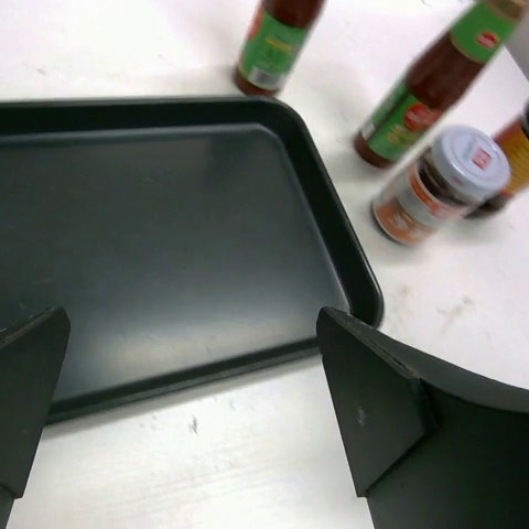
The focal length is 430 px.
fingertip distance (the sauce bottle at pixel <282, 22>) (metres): 0.32
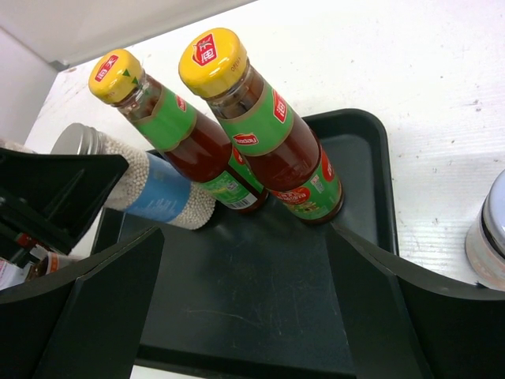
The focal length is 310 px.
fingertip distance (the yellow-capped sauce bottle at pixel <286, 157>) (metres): 0.07
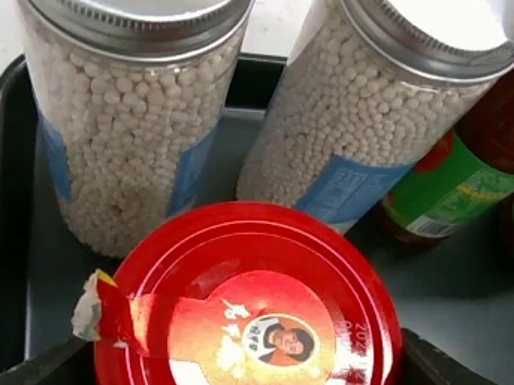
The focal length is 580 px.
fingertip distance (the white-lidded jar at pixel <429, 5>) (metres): 0.10
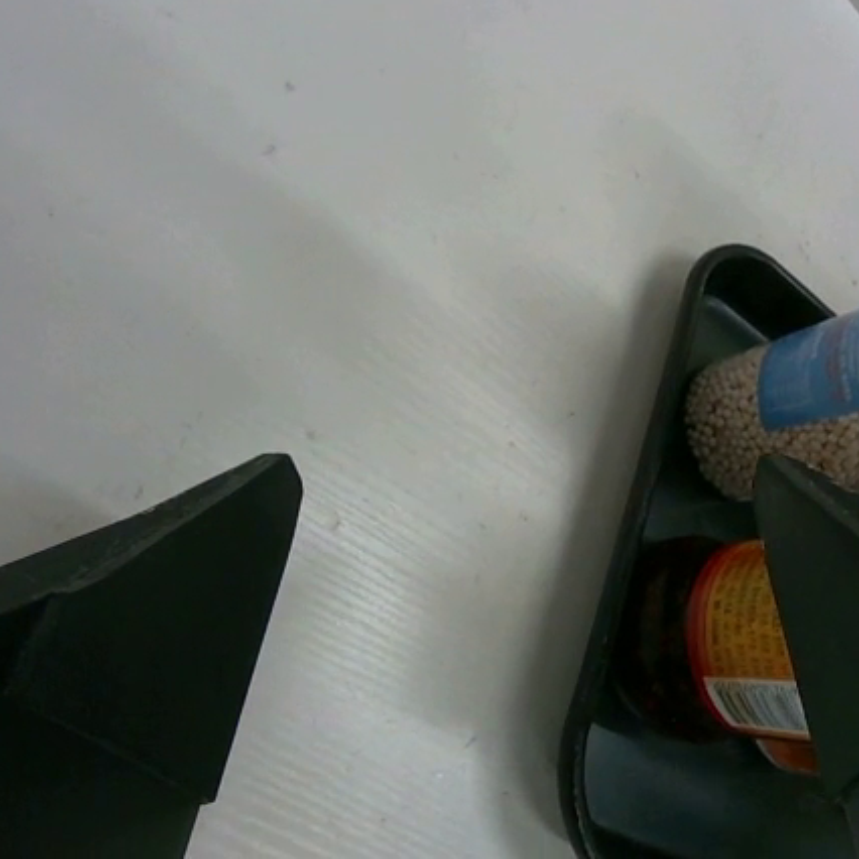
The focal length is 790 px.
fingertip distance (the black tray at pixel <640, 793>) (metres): 0.16
